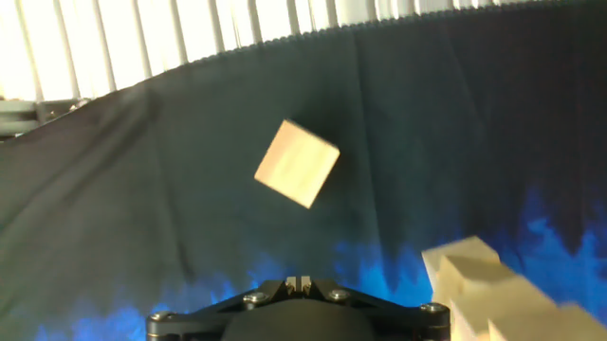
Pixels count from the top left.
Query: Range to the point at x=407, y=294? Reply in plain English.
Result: Relative to the camera, the point at x=407, y=294 sits at a depth of 47.0 centimetres.
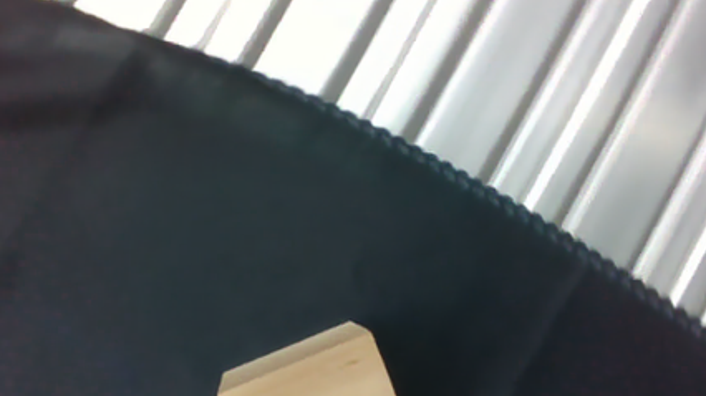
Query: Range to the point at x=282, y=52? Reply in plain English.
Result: Relative to the camera, the point at x=282, y=52 sits at a depth of 33.7 centimetres.
